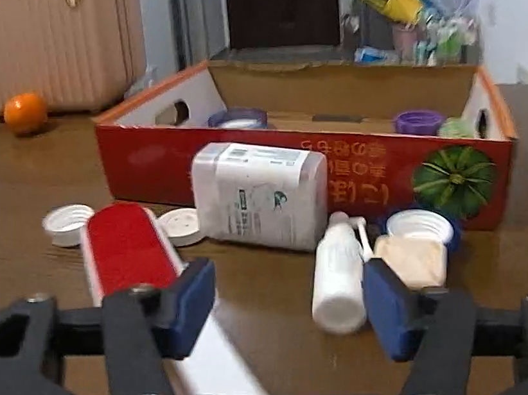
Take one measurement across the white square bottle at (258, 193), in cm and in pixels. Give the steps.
Actual size ≈ 6.7 cm
Edge pixels: (254, 245), (263, 146)
Apparent size = √((263 - 254)² + (245 - 146)²) = 99 px
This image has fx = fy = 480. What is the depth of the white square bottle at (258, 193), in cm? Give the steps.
Distance = focal length × actual size / apparent size = 480 × 6.7 / 99 = 32.5 cm
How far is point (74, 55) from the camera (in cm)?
62.6
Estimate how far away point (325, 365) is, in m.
0.225
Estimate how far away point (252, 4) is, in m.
4.848
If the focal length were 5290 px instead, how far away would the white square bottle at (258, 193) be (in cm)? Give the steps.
Distance = focal length × actual size / apparent size = 5290 × 6.7 / 99 = 358.0 cm
